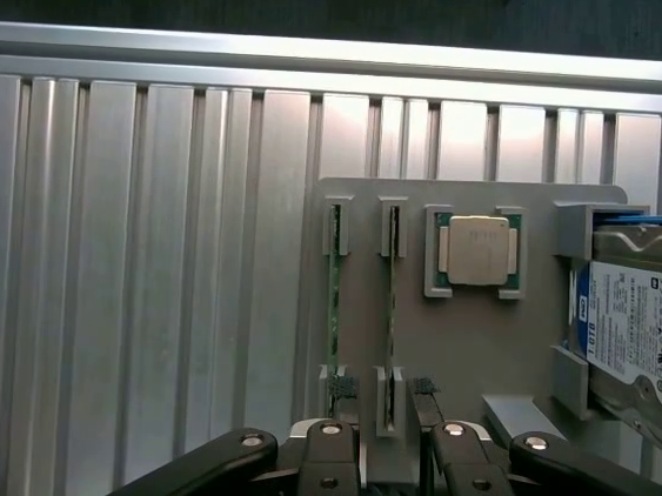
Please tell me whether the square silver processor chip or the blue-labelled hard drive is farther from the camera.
The square silver processor chip
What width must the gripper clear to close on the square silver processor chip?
3.8cm
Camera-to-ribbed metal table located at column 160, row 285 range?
31.0cm
